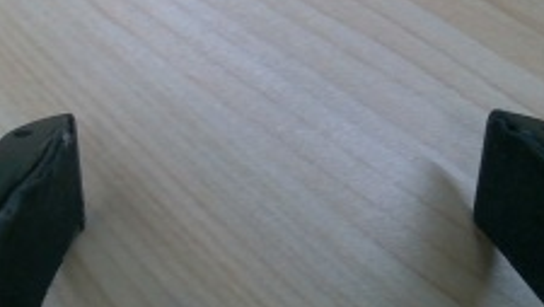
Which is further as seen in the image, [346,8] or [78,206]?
[346,8]

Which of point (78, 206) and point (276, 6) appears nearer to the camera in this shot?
point (78, 206)

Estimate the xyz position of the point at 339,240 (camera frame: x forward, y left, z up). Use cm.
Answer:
(10.7, -1.3, -1.7)

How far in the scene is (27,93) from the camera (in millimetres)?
111

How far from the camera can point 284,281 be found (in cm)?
10.4

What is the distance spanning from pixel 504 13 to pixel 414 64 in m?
0.03

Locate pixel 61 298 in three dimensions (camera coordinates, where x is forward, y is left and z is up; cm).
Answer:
(9.9, 4.0, -2.7)

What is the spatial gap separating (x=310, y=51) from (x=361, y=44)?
1.2 centimetres

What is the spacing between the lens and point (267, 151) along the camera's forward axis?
112 millimetres

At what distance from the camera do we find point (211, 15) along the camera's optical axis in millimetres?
121

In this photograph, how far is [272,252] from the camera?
105 millimetres

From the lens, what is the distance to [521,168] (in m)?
0.08

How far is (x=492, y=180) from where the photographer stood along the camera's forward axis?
0.293ft

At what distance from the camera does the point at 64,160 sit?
0.08 metres

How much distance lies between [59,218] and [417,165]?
72mm

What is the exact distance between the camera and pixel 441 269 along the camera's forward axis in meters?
0.11

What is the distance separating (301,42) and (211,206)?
0.04 metres

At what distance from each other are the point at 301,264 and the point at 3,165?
5.8 cm

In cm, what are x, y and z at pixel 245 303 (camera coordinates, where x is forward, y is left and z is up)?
(10.2, 0.5, -2.8)

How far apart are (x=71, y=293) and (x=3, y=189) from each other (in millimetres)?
42
